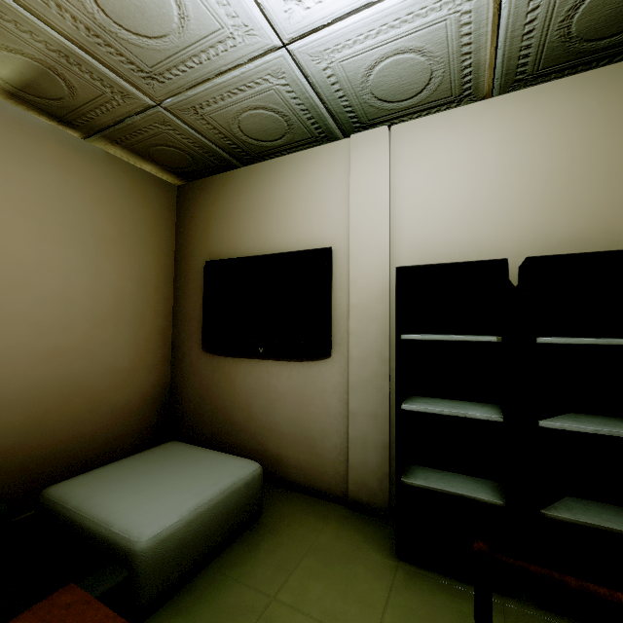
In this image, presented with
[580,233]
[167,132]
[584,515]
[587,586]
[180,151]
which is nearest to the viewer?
[587,586]

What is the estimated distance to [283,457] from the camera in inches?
101

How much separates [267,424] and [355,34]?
2664 millimetres

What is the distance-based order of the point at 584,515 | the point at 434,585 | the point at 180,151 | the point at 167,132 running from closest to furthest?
1. the point at 584,515
2. the point at 434,585
3. the point at 167,132
4. the point at 180,151

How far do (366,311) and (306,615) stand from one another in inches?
66.3

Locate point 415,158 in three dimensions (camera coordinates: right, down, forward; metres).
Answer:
(0.73, -1.08, 2.20)

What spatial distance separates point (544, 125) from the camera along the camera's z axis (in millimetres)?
1863

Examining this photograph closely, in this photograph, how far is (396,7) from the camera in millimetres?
1441

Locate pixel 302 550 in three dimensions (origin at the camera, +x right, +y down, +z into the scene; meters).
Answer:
(-0.05, 1.41, 1.84)

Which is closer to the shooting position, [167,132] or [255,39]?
[255,39]

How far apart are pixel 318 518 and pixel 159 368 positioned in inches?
79.6

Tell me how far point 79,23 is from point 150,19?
365 mm

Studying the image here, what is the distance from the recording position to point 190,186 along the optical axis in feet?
10.6

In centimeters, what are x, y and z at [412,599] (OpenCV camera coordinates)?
(49, 140, 152)

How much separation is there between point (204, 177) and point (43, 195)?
1.33 m

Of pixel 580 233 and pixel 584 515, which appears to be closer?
pixel 584 515

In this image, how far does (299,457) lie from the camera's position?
8.17 feet

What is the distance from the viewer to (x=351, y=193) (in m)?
2.37

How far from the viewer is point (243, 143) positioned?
2.53 m

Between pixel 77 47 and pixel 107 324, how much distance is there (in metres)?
1.89

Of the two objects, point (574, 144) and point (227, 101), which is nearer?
point (574, 144)

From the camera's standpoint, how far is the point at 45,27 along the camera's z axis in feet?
5.13

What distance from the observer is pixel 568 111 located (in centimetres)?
182
